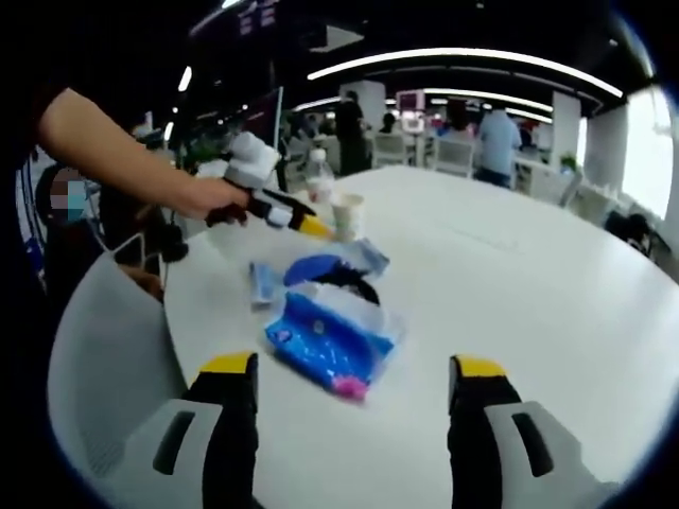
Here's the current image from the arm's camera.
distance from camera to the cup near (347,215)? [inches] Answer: around 16.3 inches
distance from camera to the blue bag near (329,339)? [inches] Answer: around 9.1 inches
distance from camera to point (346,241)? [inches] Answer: around 17.8 inches
